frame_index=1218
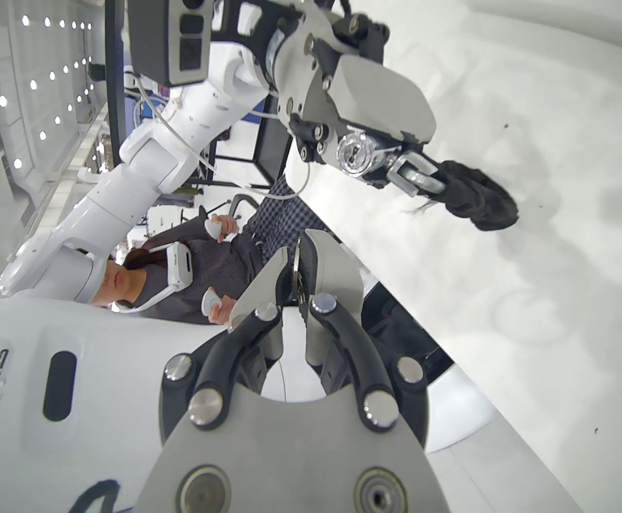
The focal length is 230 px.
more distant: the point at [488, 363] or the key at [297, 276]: The point at [488, 363]
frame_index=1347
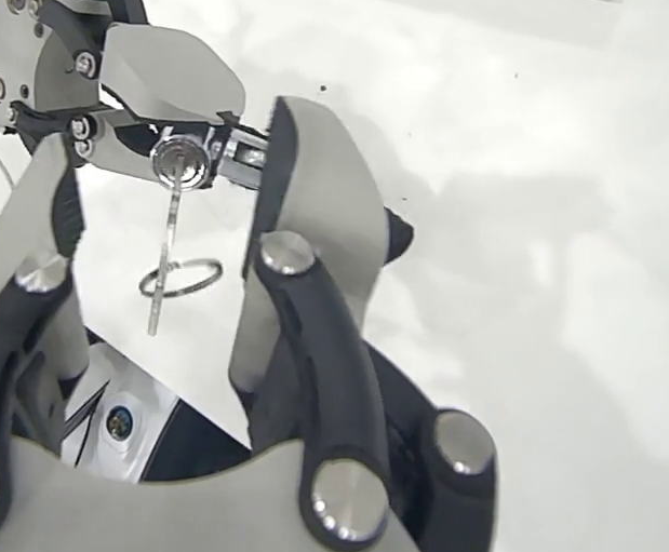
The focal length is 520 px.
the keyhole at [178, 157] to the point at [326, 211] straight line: 7.9 centimetres
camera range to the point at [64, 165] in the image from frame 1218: 446.6 centimetres
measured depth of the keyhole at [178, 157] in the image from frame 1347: 15.4 centimetres
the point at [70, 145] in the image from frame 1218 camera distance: 475.1 centimetres
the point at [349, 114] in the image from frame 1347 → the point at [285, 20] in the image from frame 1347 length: 10.5 centimetres
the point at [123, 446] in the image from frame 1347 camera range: 78.1 centimetres
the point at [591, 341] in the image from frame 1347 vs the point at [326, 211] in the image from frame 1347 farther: The point at [591, 341] in the image from frame 1347
